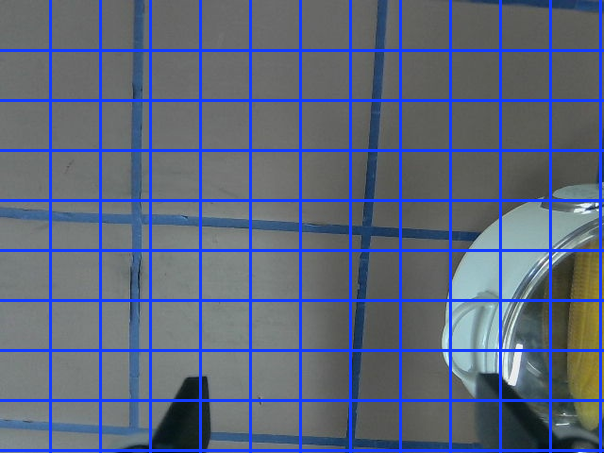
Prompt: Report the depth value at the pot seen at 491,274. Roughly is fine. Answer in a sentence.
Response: I'd say 37 centimeters.

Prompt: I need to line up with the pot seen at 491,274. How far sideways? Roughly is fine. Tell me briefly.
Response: Roughly 15 centimeters right.

